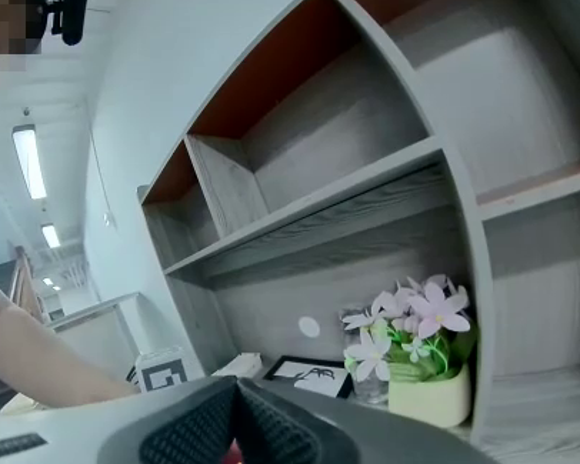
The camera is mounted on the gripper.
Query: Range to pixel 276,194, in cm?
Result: 41.3 cm.
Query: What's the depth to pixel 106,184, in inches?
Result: 43.9 in.
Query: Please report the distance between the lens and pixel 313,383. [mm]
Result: 355 mm.
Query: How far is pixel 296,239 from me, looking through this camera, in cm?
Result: 40.2 cm.
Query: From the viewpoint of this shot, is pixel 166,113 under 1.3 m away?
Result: Yes.
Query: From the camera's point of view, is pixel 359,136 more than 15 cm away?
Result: Yes.
